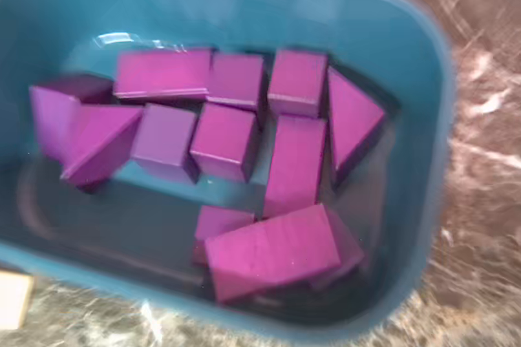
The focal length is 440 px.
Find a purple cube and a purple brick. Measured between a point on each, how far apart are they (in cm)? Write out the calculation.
Purple cube: at (223, 144), depth ≈ 23.5 cm
Purple brick: at (293, 187), depth ≈ 24.1 cm
Offset across the image ≈ 4.3 cm
Depth offset = 24.1 - 23.5 = 0.6 cm
Total distance = √(offset across the image² + depth offset²) = √(4.3² + 0.6²) = 4.3 cm
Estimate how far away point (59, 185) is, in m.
0.266
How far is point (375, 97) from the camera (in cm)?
25.7
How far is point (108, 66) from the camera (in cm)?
28.8
